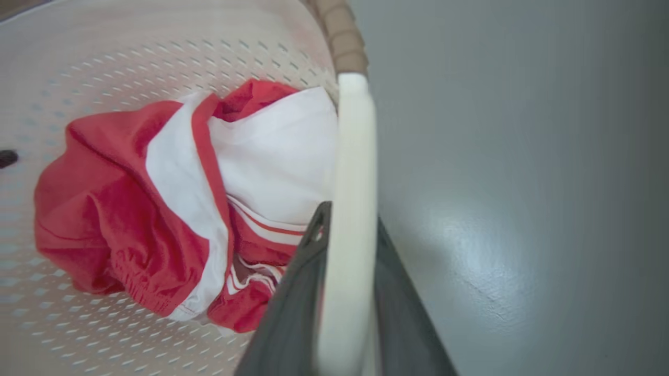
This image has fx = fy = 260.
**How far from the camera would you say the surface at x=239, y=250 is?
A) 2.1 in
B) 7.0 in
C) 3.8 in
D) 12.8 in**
B

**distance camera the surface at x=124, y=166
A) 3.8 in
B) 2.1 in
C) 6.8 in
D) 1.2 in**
C

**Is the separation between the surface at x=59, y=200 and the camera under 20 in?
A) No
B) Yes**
B

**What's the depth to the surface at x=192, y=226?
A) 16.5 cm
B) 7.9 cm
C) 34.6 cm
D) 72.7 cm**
A

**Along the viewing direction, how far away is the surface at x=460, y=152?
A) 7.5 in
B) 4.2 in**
A

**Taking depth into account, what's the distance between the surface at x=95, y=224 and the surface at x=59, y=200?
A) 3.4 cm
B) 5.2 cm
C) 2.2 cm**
A

